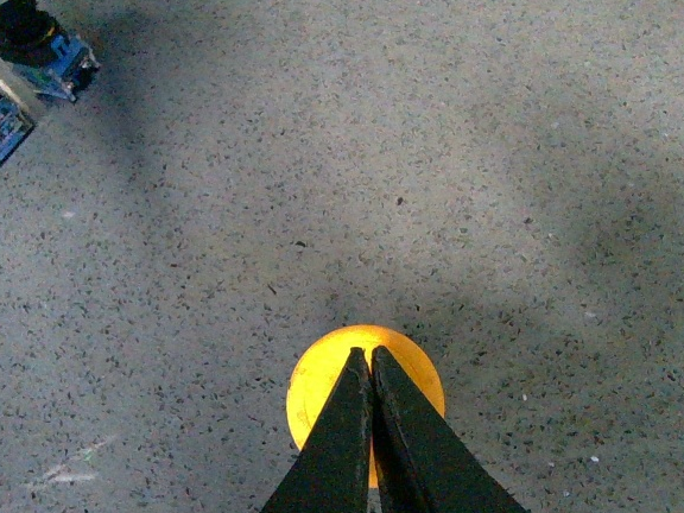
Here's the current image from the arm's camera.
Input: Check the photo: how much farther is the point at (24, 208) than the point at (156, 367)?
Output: approx. 3.8 centimeters
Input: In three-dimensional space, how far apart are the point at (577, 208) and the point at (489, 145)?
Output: approx. 4.7 centimeters
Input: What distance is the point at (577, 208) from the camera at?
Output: approx. 20.1 centimeters
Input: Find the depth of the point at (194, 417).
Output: approx. 18.2 centimeters
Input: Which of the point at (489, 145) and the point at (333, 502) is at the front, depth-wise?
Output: the point at (333, 502)
